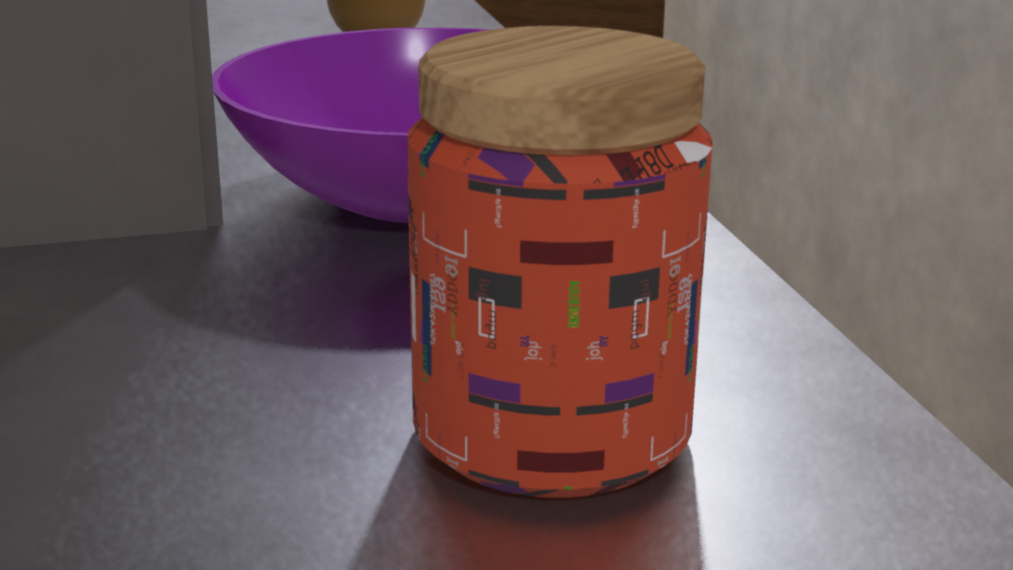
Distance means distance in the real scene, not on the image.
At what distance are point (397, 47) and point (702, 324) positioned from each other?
237 millimetres

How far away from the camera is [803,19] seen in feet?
3.251

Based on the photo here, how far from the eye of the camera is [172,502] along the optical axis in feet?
1.094

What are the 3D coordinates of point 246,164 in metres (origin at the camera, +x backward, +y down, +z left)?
(-0.582, -0.052, 0.111)

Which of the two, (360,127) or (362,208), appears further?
(360,127)

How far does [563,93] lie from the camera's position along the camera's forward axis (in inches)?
11.63

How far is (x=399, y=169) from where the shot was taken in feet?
1.534

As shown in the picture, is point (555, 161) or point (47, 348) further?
point (47, 348)

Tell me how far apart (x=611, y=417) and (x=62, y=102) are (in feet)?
0.836

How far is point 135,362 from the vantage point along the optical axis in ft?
1.326

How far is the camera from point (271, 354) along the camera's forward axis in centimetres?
41.1

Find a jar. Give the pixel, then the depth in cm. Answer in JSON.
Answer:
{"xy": [557, 255], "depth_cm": 30.6}

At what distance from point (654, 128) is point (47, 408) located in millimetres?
189

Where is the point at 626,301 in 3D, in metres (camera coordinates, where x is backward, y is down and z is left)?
(-0.313, 0.004, -0.028)

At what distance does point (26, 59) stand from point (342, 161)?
114 millimetres

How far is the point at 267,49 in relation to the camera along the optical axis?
22.49 inches

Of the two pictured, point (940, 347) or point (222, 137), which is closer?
point (222, 137)

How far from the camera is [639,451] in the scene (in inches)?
13.07
